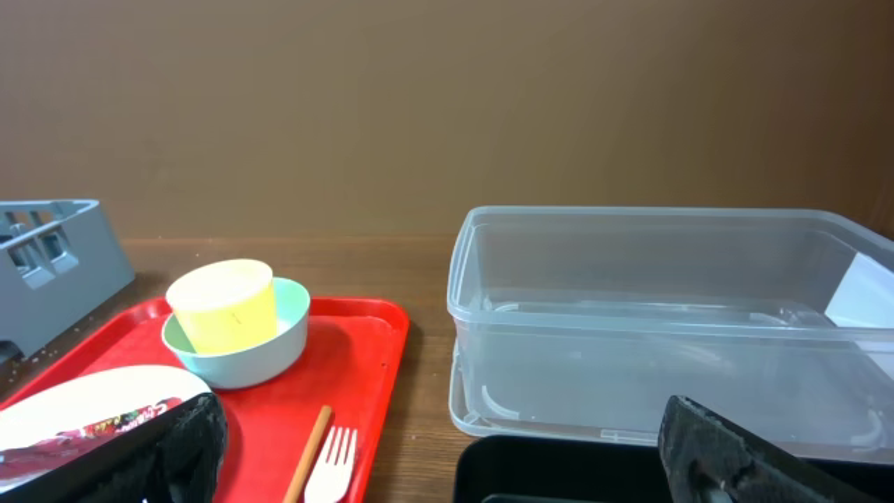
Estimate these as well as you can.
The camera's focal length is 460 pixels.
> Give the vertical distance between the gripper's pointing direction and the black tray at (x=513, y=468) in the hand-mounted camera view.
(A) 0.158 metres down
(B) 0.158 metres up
(A) 0.158 metres down
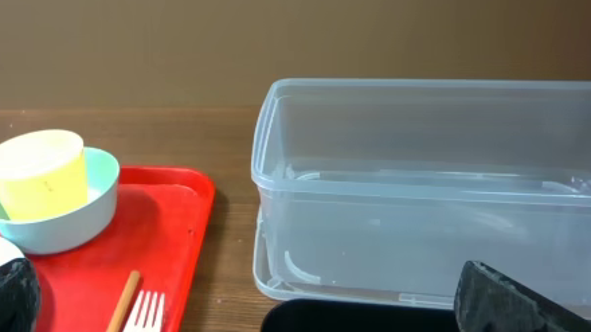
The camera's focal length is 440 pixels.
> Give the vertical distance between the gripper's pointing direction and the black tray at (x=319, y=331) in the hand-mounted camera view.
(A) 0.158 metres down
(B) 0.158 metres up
(A) 0.158 metres down
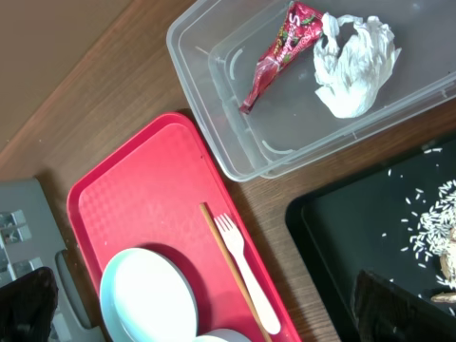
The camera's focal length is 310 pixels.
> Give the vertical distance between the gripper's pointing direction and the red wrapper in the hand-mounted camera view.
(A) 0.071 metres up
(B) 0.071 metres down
(A) 0.071 metres up
